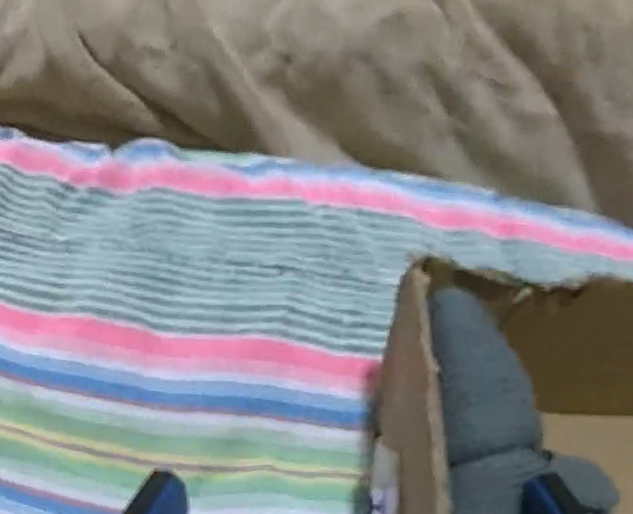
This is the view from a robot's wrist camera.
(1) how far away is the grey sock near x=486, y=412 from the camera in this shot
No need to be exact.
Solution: 4 inches
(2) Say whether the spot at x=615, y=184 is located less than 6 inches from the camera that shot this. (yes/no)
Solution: no
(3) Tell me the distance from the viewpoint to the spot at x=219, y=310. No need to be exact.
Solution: 7 inches
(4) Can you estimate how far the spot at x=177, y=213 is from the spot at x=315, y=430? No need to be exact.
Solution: 4 inches
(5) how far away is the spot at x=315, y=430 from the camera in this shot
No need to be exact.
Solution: 7 inches
